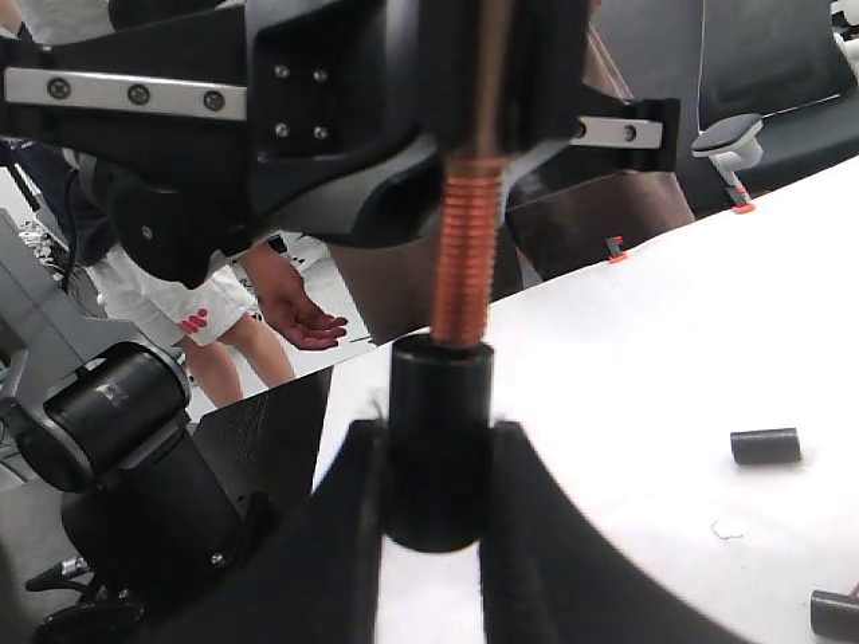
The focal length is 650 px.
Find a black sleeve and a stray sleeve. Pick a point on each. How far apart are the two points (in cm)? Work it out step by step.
Black sleeve: at (436, 409), depth: about 10.4 cm
Stray sleeve: at (765, 447), depth: about 35.8 cm
Offset in the image plane: about 18.9 cm
Depth offset = 35.8 - 10.4 = 25.4 cm
Distance = sqrt(offset in the image plane^2 + depth offset^2) = sqrt(18.9^2 + 25.4^2) = 31.7 cm
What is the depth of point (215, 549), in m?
0.468
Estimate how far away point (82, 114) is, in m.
0.135
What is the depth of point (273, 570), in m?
0.071
